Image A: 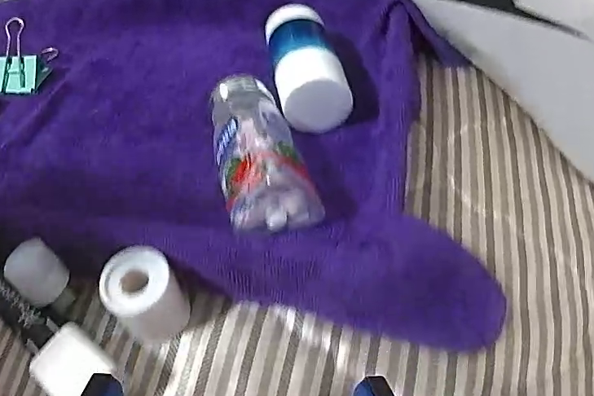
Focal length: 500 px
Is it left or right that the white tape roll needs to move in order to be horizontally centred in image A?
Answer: right
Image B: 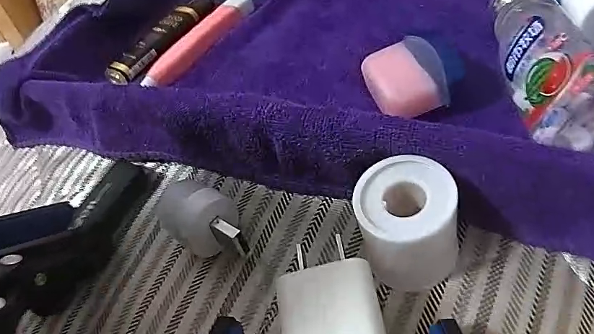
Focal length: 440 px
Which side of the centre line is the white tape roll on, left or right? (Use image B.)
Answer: right
